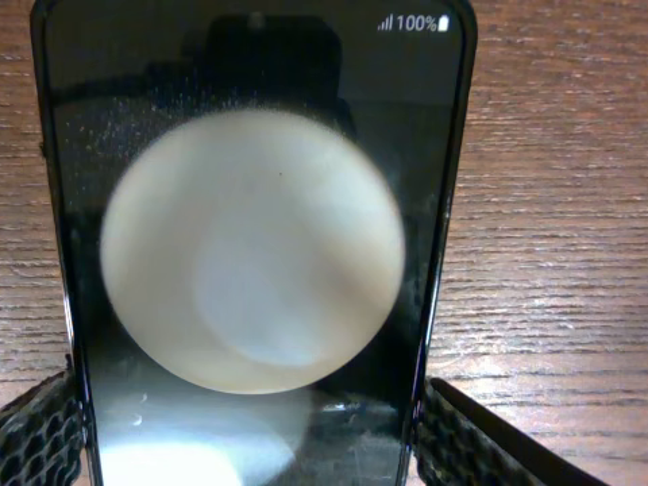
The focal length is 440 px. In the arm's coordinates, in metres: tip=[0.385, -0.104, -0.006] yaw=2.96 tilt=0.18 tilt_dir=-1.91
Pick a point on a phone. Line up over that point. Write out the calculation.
Phone: pixel (251, 272)
Where the gripper would land: (254, 399)
Gap right in the picture: about -0.001 m
Gap up in the picture: about 0.029 m
Picture right, in the arm's axes = (cos(yaw), sin(yaw)) = (cos(2.96), sin(2.96)) = (-0.984, 0.181)
Picture up, in the arm's axes = (-sin(yaw), cos(yaw)) = (-0.181, -0.984)
Move = gap right * picture right + gap up * picture up = -0.001 * (-0.984, 0.181) + 0.029 * (-0.181, -0.984) = (-0.004, -0.029) m
Target = tip + move = (0.385, -0.104) + (-0.004, -0.029) = (0.381, -0.133) m
Length of the move = sqrt((-0.004)^2 + (-0.029)^2) = 0.029 m
Lined up already (within 0.02 m)? 0.029 >= 0.02, so no
